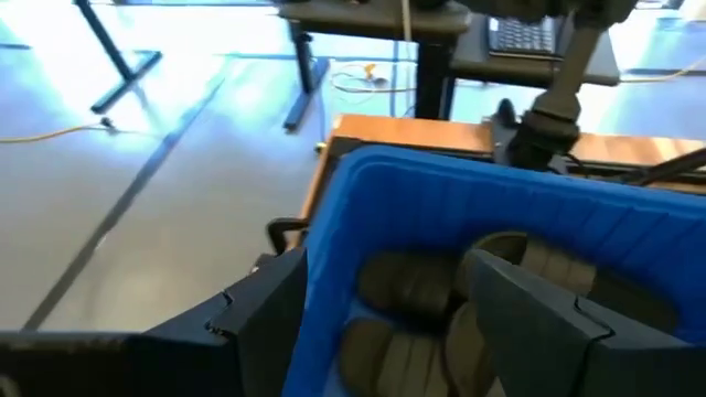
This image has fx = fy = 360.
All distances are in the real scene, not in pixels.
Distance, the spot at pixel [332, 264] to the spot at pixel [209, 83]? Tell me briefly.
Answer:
~2.60 m
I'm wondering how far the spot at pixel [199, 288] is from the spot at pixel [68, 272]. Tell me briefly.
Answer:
Roughly 0.64 m in a straight line.
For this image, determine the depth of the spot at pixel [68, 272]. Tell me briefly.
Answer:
1.60 m or so.
